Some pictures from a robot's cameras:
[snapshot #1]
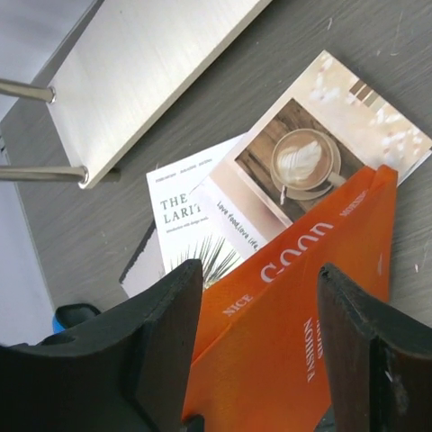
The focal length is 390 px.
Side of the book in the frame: right.
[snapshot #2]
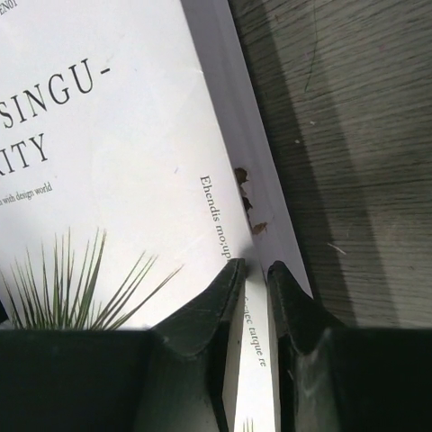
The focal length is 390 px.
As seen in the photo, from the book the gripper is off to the right.
